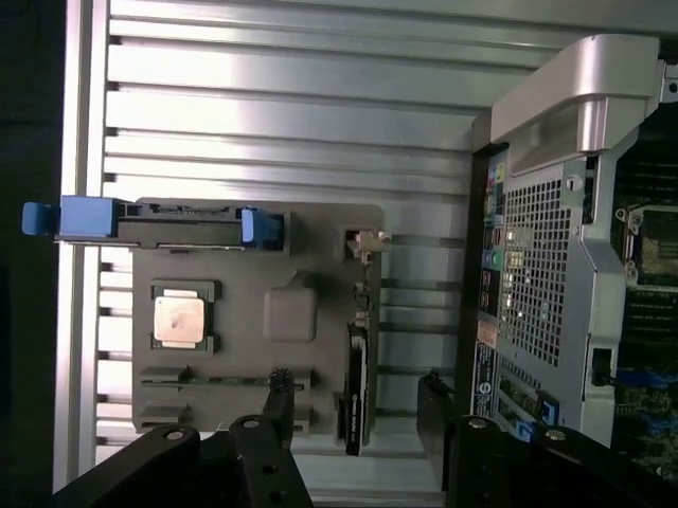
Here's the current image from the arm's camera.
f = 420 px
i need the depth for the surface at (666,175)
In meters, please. ~0.359m.
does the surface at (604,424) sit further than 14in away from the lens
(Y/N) N.
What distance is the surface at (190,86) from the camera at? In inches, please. ~14.5in.
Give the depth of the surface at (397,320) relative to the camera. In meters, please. ~0.381m.
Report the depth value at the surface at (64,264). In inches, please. ~14.6in.
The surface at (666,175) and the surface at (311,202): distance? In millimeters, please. ~310mm.
